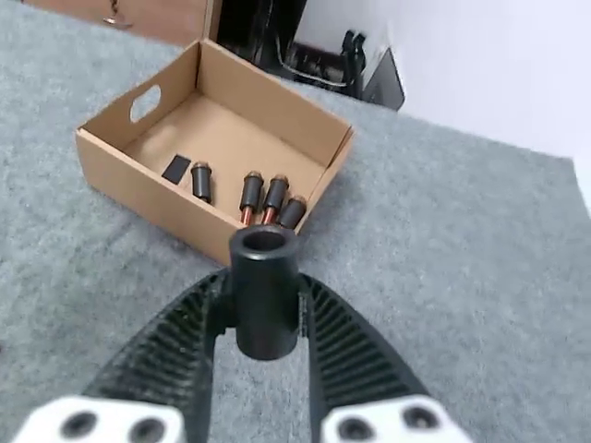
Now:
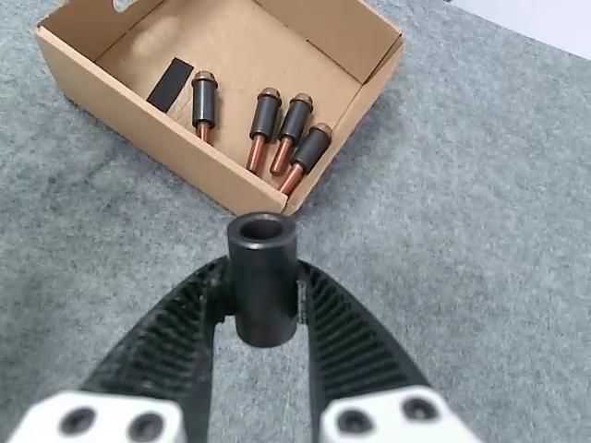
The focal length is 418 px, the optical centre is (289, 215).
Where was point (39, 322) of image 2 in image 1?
[64, 367]
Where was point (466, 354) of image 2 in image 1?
[449, 382]
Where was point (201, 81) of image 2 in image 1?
[199, 169]
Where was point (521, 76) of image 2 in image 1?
[453, 156]
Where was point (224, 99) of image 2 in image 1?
[217, 183]
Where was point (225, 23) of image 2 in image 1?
[215, 129]
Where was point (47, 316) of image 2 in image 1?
[71, 361]
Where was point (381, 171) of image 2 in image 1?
[351, 232]
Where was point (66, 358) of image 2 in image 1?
hidden
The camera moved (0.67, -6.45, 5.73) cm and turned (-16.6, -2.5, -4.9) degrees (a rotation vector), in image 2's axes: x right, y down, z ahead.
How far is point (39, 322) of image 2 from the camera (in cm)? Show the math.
Match in image 1: (64, 367)
Lens distortion: small
Without the rotation = (64, 367) rotated by (16.6, 2.5, 4.9) degrees = (92, 221)
Disparity in y = 221 - 322 = -101 px
Pixels from centre = 221 - 215 = 6 px
Depth = (focal length · move down - pixels from centre · move ahead) / disparity = (418 · (-6.45) - 6 · 5.73) / (-101) = (-2696.1 - 34.38) / (-101) = -2730.48 / (-101) = 27.0 cm
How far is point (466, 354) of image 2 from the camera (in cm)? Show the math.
Match in image 1: (449, 382)
Lens distortion: small
Without the rotation = (449, 382) rotated by (16.6, 2.5, 4.9) degrees = (449, 267)
Disparity in y = 267 - 354 = -87 px
Pixels from centre = 267 - 215 = 52 px
Depth = (focal length · move down - pixels from centre · move ahead) / disparity = (418 · (-6.45) - 52 · 5.73) / (-87) = (-2696.1 - 297.96) / (-87) = -2994.06 / (-87) = 34.4 cm
